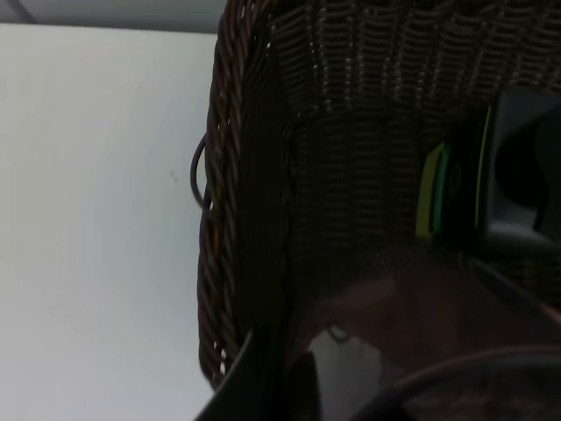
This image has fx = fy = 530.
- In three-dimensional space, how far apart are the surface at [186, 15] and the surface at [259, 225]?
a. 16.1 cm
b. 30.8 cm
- a
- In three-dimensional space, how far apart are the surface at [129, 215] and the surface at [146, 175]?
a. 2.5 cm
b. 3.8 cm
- a
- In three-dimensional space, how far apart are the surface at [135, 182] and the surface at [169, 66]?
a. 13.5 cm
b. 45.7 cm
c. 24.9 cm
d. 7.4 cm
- d
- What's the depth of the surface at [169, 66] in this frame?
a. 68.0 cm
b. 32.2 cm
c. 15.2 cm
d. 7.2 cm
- b
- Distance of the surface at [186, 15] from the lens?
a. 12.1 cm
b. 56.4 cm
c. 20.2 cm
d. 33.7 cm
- d
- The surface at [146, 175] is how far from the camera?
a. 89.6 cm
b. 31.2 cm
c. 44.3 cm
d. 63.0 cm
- b
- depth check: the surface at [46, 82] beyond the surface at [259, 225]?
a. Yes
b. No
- a
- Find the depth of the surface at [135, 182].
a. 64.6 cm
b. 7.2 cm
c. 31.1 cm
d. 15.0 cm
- c
